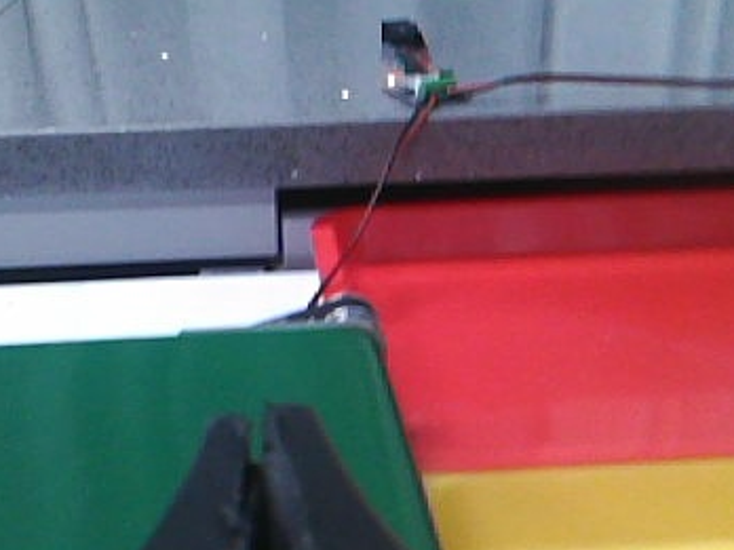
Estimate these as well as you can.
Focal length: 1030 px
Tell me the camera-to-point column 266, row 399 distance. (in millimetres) about 350 millimetres
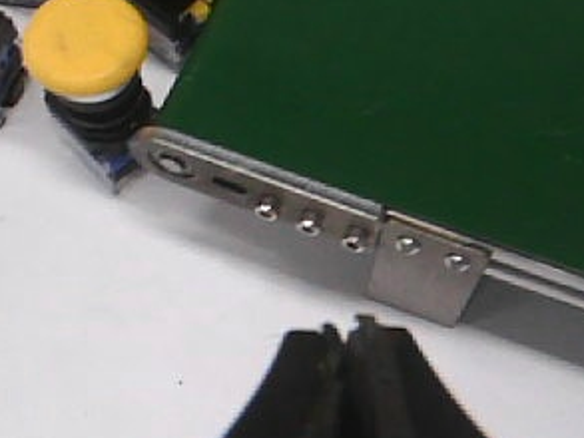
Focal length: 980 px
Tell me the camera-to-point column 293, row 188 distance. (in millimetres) about 290 millimetres
